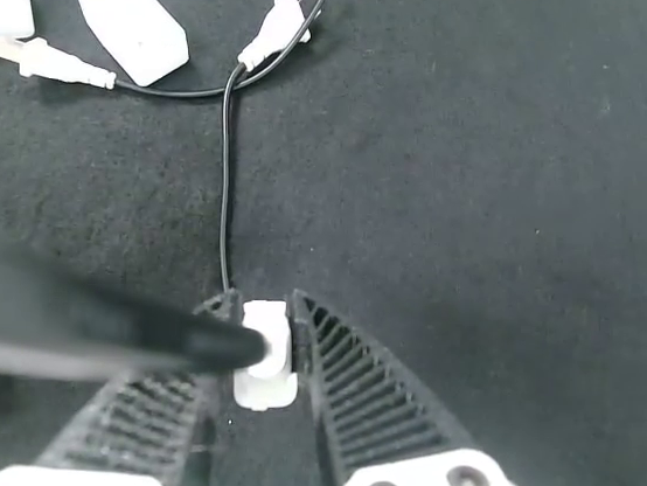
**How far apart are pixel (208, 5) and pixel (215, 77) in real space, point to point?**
about 4.2 cm

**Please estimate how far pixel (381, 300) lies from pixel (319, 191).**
about 5.9 cm

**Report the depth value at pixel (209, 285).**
about 23.3 cm

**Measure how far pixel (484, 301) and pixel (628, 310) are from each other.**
about 7.2 cm

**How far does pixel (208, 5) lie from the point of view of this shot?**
about 27.1 cm

